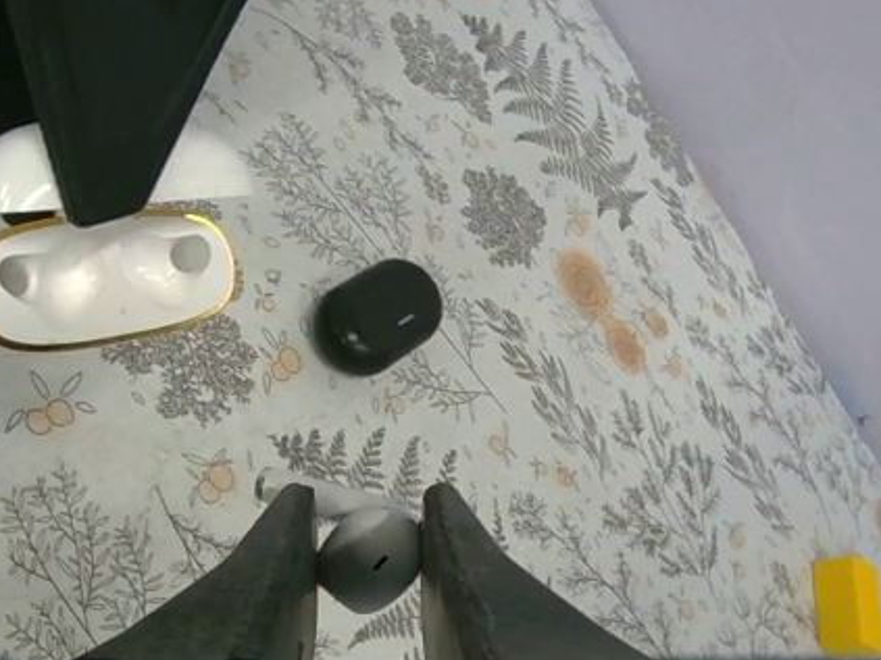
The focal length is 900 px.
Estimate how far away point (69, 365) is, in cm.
30.9
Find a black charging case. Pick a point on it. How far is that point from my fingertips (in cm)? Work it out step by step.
Where the fingertips would meet: at (368, 502), depth ~ 14.9 cm
Black charging case: at (380, 313), depth ~ 37.0 cm
Forward = object depth - fingertip depth = 37.0 - 14.9 = 22.1 cm
Right of the fingertips ~ 0.4 cm
Down from the fingertips ~ -5.0 cm
Total distance = sqrt(forward**2 + right**2 + down**2) = sqrt(22.1**2 + 0.4**2 + (-5.0)**2) = 22.7 cm
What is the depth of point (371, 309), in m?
0.368
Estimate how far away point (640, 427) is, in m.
0.475
